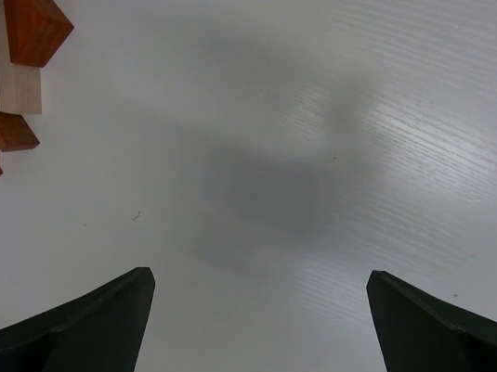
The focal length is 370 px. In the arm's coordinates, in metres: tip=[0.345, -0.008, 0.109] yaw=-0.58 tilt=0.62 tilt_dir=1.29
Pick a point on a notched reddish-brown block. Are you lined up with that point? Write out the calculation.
Notched reddish-brown block: pixel (39, 27)
Going straight down, the gripper lands at: (293, 213)
Gap right in the picture ≈ -0.167 m
Gap up in the picture ≈ 0.125 m
Picture right, in the arm's axes = (cos(yaw), sin(yaw)) = (cos(-0.58), sin(-0.58)) = (0.836, -0.548)
Picture up, in the arm's axes = (-sin(yaw), cos(yaw)) = (0.548, 0.836)
Move = gap right * picture right + gap up * picture up = -0.167 * (0.836, -0.548) + 0.125 * (0.548, 0.836) = (-0.071, 0.196) m
Goal = tip + move = (0.345, -0.008) + (-0.071, 0.196) = (0.274, 0.188) m
Distance to move = sqrt((-0.071)^2 + 0.196^2) = 0.208 m
Lined up (within 0.02 m)? 0.208 >= 0.02, so no
